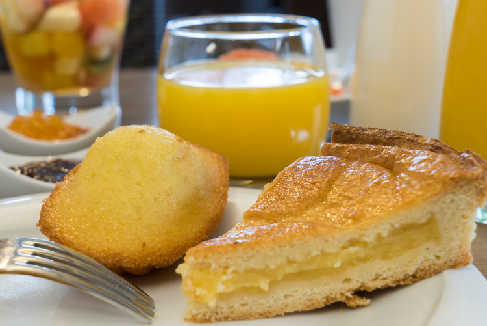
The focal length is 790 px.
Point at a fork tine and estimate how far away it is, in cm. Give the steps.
Location: (86, 288)
Opposite edges: (17, 263), (152, 315)
Size in the image = √((152 − 17)² + (315 − 263)²) = 145 px
Physical size ≈ 4.4 cm
Depth = focal length × physical size / size in the image = 790 × 4.4 / 145 = 24.0 cm
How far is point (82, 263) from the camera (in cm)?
24.5
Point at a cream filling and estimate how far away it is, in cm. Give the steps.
Location: (306, 265)
Opposite edges: (183, 290), (438, 233)
Size in the image = √((438 − 183)² + (290 − 233)²) = 261 px
Physical size ≈ 8.3 cm
Depth = focal length × physical size / size in the image = 790 × 8.3 / 261 = 25.1 cm
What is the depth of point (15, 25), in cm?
44.7
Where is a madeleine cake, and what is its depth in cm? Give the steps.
Location: (137, 200)
Opposite edges: (39, 226), (227, 175)
Size in the image = √((227 − 39)² + (226 − 175)²) = 195 px
Physical size ≈ 6.8 cm
Depth = focal length × physical size / size in the image = 790 × 6.8 / 195 = 27.5 cm
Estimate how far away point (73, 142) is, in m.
0.386
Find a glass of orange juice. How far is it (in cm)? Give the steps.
Location: (245, 88)
Opposite edges: (161, 51), (327, 123)
Size in the image = √((327 − 161)² + (123 − 51)²) = 181 px
Physical size ≈ 8.3 cm
Depth = focal length × physical size / size in the image = 790 × 8.3 / 181 = 36.2 cm
